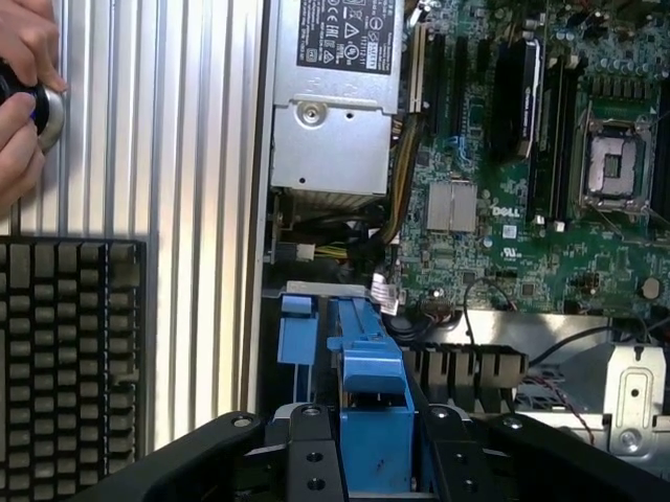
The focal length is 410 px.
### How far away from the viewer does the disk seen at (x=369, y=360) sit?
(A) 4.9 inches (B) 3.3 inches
A

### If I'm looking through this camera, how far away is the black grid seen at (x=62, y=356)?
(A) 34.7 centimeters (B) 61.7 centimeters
A

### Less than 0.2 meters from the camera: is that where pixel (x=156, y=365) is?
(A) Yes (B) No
B

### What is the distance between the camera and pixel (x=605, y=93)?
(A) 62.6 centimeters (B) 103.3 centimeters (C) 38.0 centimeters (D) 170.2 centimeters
C

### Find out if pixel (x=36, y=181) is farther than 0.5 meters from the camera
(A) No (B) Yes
A

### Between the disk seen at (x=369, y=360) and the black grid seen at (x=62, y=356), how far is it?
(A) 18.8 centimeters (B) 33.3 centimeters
B

